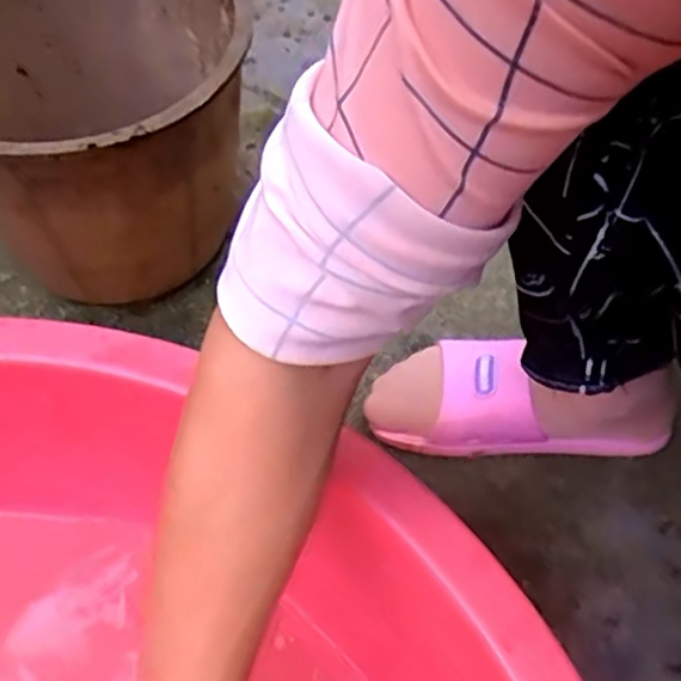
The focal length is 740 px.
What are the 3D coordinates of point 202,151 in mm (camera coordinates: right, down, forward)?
(-108, -147, 577)

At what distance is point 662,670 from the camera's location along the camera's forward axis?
1.624 ft

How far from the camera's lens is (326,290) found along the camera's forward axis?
255mm

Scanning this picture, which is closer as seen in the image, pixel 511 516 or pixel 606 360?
pixel 606 360

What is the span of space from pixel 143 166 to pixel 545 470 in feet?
1.263

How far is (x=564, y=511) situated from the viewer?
0.565m

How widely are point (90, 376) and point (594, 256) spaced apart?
288mm

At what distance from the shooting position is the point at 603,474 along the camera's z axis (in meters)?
0.578

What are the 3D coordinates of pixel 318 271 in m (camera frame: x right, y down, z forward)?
(-0.008, -0.023, 0.253)

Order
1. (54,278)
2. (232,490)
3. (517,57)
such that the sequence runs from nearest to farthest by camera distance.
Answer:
(517,57) → (232,490) → (54,278)

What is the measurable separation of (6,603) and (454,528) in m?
0.309

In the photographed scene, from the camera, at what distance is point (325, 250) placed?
0.245 meters

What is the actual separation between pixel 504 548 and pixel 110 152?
40.5 centimetres

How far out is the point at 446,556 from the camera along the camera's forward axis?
0.370 metres

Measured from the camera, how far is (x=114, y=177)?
1.732 feet

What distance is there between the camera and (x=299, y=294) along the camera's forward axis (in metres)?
0.259

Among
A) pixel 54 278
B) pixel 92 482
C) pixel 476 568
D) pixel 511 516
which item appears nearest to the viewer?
pixel 476 568

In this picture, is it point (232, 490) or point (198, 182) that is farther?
point (198, 182)

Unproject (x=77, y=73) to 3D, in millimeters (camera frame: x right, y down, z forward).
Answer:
(-261, -263, 733)

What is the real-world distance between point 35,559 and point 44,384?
141 millimetres

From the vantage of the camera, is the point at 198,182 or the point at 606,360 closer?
the point at 606,360

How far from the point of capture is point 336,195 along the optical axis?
0.238m

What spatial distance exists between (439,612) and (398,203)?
0.247 m
